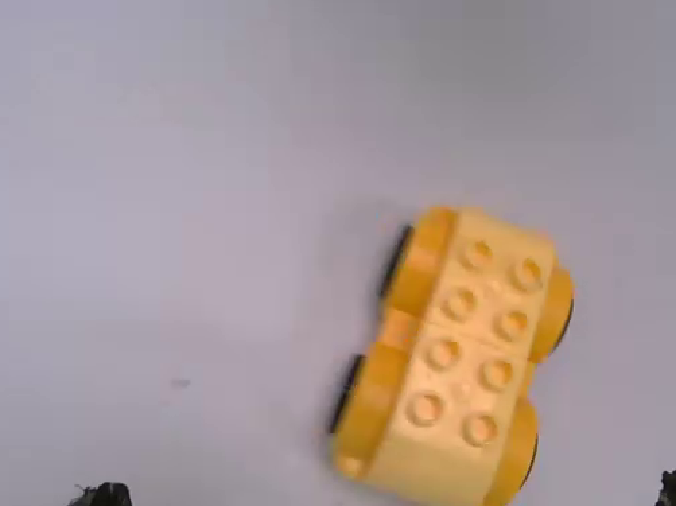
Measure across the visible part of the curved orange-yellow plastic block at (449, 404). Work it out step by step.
True size ≈ 8.5 cm
Edges: (413, 500), (516, 228)
Size in the image = √((516 - 413)² + (500 - 228)²) = 291 px
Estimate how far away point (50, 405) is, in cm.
15.7
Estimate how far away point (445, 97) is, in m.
0.210
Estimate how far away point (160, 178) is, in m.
0.181
